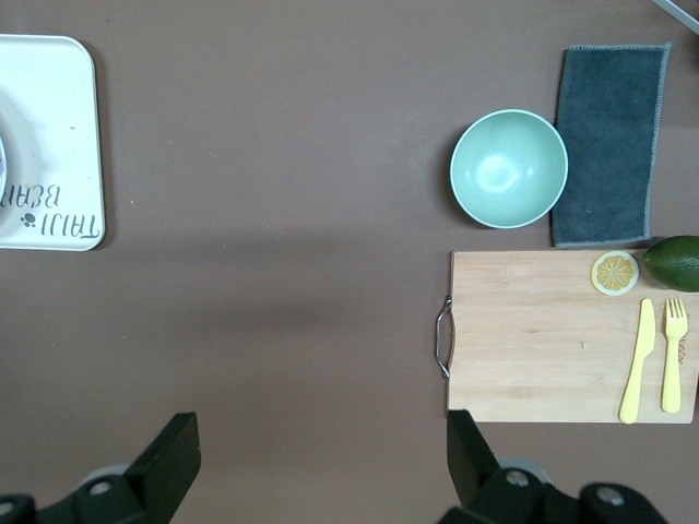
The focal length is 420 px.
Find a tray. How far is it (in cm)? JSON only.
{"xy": [51, 202], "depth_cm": 55.4}
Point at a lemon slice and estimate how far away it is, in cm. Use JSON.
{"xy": [615, 268], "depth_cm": 53.2}
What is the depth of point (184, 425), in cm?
13.6
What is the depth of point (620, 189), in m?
0.52
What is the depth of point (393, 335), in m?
0.57
